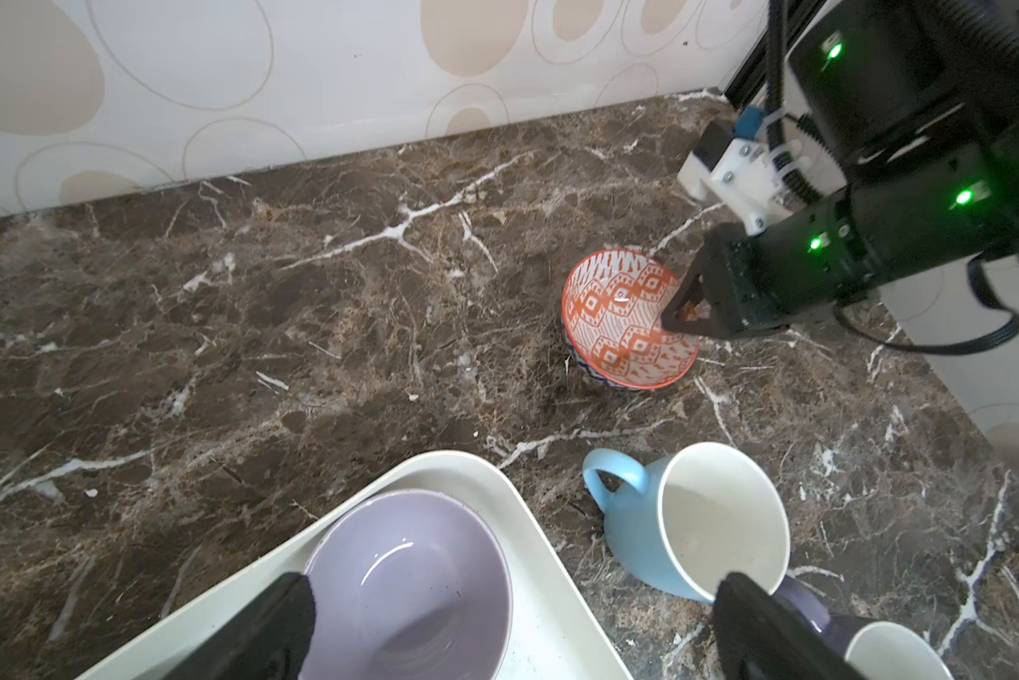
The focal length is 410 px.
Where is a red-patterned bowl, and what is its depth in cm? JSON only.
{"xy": [621, 287], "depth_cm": 36.6}
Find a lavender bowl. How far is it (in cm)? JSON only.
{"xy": [406, 567], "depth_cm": 25.6}
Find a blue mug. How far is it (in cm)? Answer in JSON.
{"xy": [694, 513], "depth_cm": 30.2}
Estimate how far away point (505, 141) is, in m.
0.449
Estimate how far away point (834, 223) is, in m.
0.220
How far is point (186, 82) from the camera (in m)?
0.312
